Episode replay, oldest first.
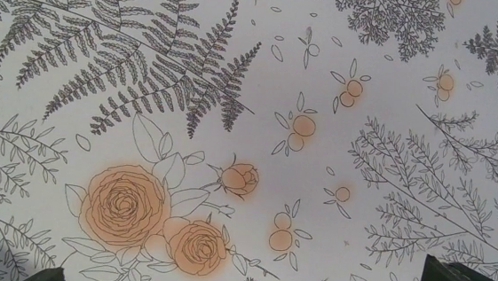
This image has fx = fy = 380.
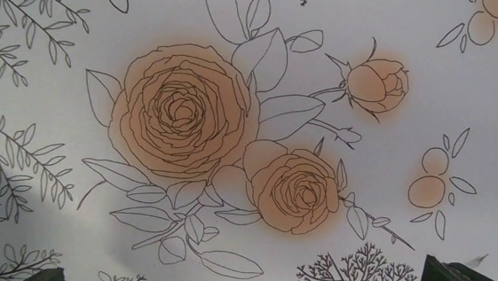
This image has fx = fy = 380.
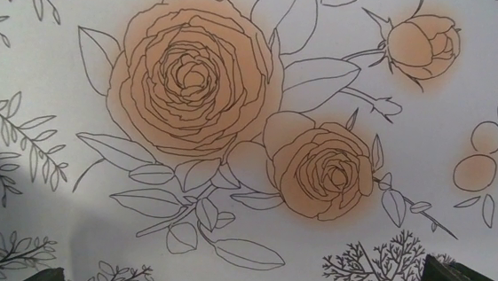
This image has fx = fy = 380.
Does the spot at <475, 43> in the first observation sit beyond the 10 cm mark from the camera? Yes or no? Yes
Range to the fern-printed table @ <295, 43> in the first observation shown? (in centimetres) 20.6
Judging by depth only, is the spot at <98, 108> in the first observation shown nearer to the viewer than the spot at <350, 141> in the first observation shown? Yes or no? Yes
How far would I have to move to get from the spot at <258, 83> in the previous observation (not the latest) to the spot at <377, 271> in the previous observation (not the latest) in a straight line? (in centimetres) 7.4
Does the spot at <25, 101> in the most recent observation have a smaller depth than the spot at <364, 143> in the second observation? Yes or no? Yes
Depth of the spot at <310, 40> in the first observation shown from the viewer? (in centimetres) 20.8
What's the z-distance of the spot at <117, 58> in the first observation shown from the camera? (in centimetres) 18.3
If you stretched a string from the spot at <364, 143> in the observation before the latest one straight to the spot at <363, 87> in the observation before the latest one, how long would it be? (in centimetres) 1.7
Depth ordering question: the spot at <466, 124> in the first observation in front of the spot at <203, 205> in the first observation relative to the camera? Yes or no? No
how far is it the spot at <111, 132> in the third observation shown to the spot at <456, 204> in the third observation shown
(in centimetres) 9.5
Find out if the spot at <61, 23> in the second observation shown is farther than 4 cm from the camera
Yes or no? Yes
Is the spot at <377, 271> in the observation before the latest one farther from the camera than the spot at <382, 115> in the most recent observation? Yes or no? Yes
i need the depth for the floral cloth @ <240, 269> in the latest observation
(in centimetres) 10.5
